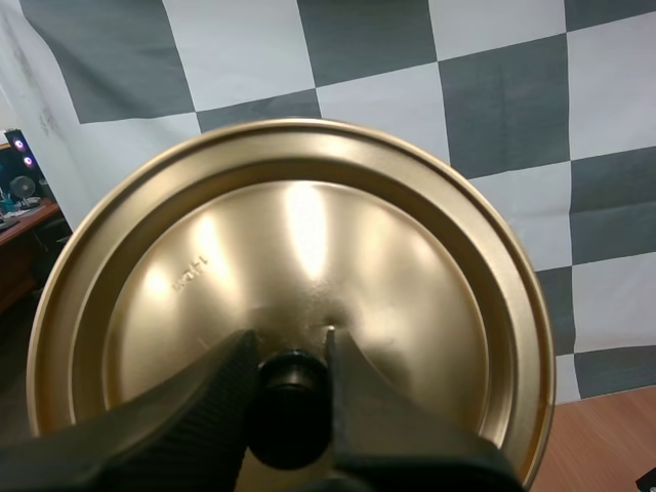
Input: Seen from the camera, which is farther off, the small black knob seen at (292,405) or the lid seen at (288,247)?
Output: the lid
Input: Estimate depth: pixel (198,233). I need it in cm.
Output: approximately 16.0 centimeters
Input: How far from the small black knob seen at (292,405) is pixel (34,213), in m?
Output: approximately 3.596 meters
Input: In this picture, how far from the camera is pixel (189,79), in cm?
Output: approximately 50.4 centimeters
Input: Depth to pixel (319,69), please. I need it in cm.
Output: approximately 50.3 centimeters
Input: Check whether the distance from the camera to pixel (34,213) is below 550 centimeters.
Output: yes
